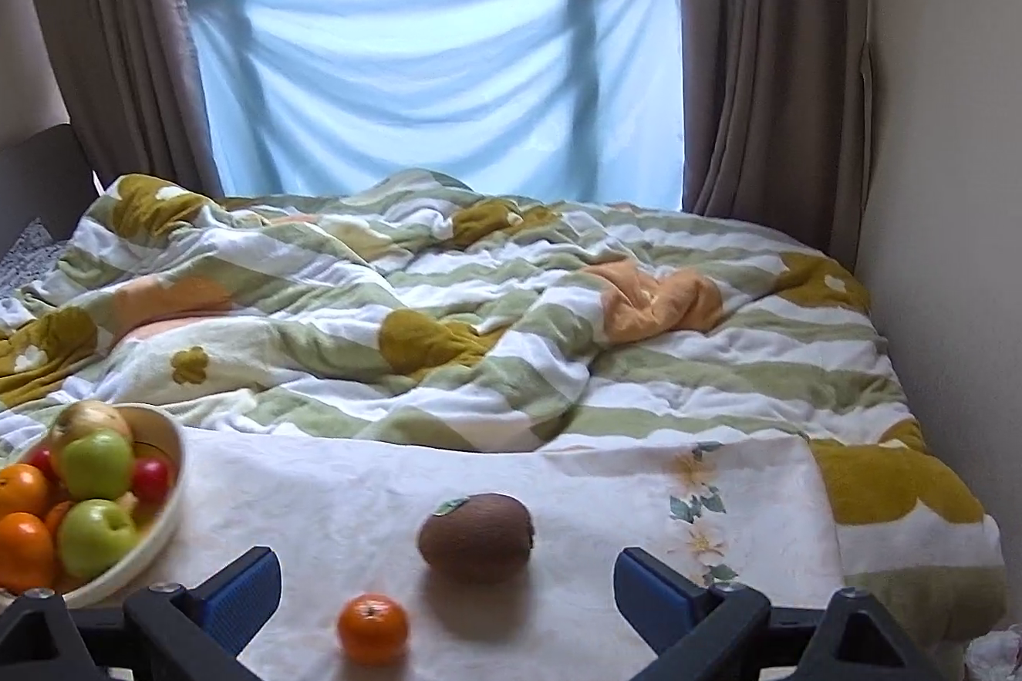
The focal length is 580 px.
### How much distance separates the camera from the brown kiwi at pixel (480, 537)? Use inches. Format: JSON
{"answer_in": 11.5}

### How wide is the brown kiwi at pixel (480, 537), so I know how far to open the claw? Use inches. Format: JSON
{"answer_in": 2.4}

